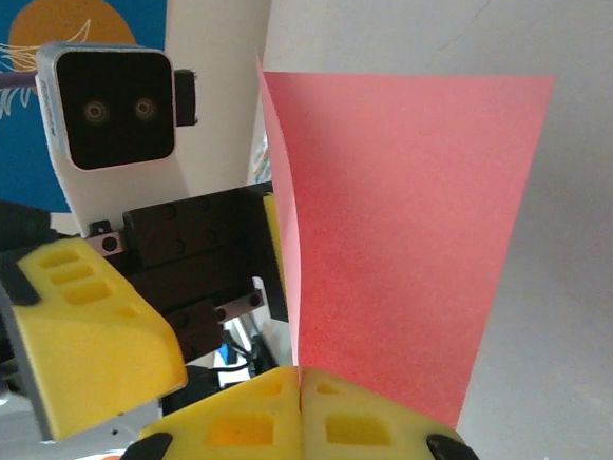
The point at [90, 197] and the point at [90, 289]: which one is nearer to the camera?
the point at [90, 289]
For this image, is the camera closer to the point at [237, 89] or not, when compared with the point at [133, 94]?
nope
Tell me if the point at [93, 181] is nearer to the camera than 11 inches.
yep
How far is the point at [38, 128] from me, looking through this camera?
21.6 inches
